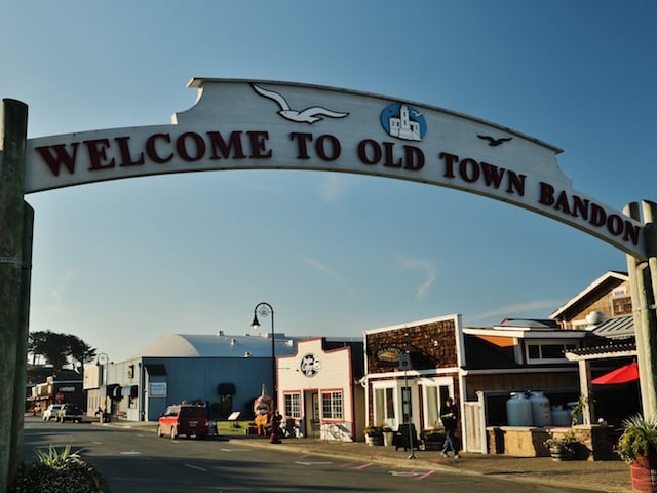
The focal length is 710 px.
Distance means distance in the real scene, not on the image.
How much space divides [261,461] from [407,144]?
1393 cm

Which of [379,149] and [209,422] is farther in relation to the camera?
[209,422]

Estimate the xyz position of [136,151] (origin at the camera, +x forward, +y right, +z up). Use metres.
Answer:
(9.60, -2.61, 1.29)

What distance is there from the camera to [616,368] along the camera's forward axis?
24.4 metres

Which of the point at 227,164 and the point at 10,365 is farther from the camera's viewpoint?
the point at 227,164

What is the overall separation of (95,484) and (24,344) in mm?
1923

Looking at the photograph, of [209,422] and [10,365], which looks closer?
[10,365]

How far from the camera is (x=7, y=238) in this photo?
27.7ft

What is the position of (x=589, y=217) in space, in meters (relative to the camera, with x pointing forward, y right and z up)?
(13.46, 5.00, 0.56)

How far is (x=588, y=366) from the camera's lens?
21482mm

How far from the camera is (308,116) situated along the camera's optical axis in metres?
10.8

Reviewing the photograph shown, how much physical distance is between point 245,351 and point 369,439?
3899 centimetres

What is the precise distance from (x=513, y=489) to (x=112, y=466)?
38.2 ft

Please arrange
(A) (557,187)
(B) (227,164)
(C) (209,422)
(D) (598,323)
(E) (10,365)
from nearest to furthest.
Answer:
(E) (10,365) → (B) (227,164) → (A) (557,187) → (D) (598,323) → (C) (209,422)

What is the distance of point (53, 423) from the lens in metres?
60.2

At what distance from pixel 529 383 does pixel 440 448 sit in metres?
3.77

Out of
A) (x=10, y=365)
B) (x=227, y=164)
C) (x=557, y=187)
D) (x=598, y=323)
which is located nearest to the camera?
(x=10, y=365)

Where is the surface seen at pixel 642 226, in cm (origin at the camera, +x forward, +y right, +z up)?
(1394, 622, 40)

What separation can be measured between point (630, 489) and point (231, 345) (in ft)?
179

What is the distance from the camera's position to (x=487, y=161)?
1238cm

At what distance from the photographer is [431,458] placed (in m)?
21.4

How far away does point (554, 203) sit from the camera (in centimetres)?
1307

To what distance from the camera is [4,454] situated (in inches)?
320
